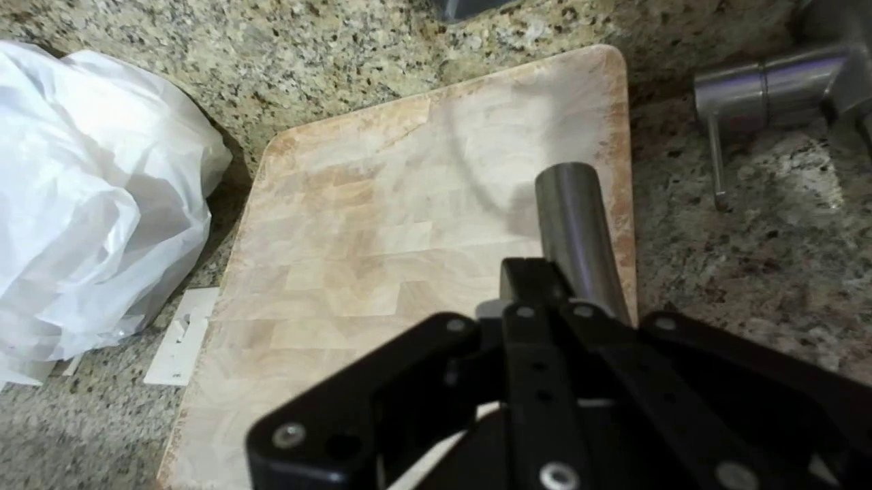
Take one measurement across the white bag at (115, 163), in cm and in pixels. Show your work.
True size ≈ 30.1 cm
Edges: (115, 58), (115, 344)
Size in the image = 344 − 58 = 286 px
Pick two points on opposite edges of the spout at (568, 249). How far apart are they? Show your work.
True size ≈ 2.3 cm
Edges: (543, 255), (610, 240)
Size in the image = √((610 − 543)² + (255 − 240)²) = 69 px
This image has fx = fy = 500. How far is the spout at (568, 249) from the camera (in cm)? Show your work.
Distance from the camera = focal length × true size ÷ size in the image = 500 × 2.3 ÷ 69 = 16.7 cm
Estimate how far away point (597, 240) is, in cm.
16.7
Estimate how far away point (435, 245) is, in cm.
37.5
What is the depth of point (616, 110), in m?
0.351
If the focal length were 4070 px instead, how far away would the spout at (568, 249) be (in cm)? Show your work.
Distance from the camera = focal length × true size ÷ size in the image = 4070 × 2.3 ÷ 69 = 135.7 cm
